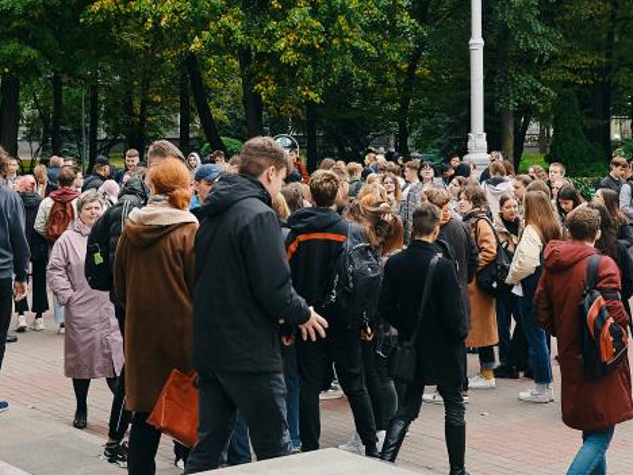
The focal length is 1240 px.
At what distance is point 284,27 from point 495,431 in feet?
53.1

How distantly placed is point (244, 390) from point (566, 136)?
30.6 metres

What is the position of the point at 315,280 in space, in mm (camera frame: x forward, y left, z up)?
(7706, 6, -262)

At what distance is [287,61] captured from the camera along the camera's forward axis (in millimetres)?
25030

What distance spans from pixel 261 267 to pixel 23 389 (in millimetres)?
5495

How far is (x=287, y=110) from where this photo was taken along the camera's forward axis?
30.0 meters

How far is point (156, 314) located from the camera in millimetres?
6624

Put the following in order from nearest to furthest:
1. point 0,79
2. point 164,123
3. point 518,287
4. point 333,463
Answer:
1. point 333,463
2. point 518,287
3. point 0,79
4. point 164,123

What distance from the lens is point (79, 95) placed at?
4516 centimetres

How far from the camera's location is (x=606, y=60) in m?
34.8

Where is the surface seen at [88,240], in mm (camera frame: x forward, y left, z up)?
(9103, 1673, -18)

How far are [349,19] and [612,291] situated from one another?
61.9ft

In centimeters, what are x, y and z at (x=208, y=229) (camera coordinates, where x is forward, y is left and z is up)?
(627, 54, 4)

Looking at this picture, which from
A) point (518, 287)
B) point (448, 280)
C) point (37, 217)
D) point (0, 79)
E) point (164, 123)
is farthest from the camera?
point (164, 123)

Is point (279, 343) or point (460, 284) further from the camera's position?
point (460, 284)

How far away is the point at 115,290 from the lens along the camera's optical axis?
23.4 ft

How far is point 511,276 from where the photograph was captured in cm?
1063

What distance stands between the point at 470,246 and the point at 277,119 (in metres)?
24.1

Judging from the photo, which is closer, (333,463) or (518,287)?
(333,463)

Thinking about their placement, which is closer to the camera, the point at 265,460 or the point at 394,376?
the point at 265,460

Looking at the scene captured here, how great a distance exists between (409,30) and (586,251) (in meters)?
22.1

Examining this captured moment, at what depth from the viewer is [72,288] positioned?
889cm

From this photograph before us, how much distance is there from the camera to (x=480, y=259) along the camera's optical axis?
10430 millimetres
